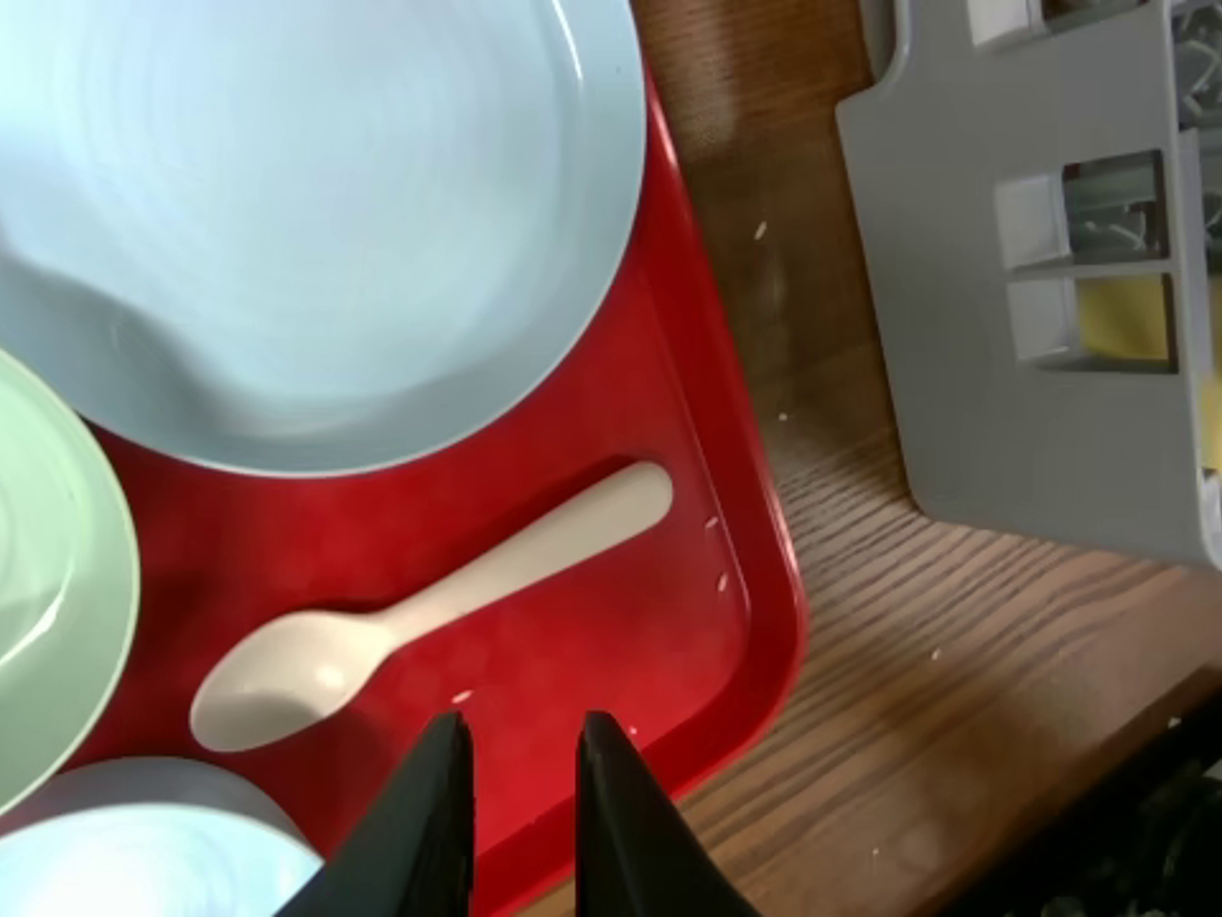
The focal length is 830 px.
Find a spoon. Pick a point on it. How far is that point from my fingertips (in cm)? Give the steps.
Where the fingertips would meet: at (523, 753), depth ≈ 9.5 cm
Spoon: at (428, 612), depth ≈ 24.3 cm
Forward = object depth - fingertip depth = 24.3 - 9.5 = 14.8 cm
Right of the fingertips ≈ -2.9 cm
Down from the fingertips ≈ 1.1 cm
Straight-line distance = sqrt(forward^2 + right^2 + down^2) = sqrt(14.8^2 + (-2.9)^2 + 1.1^2) = 15.1 cm
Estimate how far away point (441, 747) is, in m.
0.081
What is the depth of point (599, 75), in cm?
22.8
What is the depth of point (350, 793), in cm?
25.1
